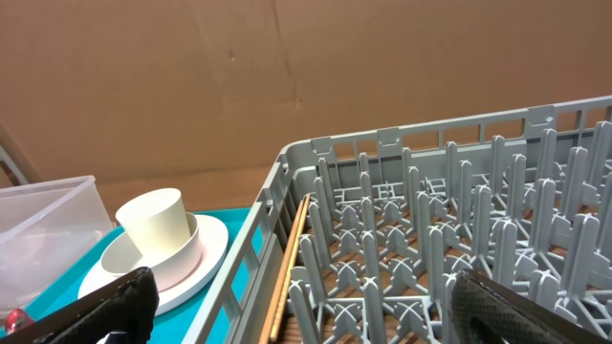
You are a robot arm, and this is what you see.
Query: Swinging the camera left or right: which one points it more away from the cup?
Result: right
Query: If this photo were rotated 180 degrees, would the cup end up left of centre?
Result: no
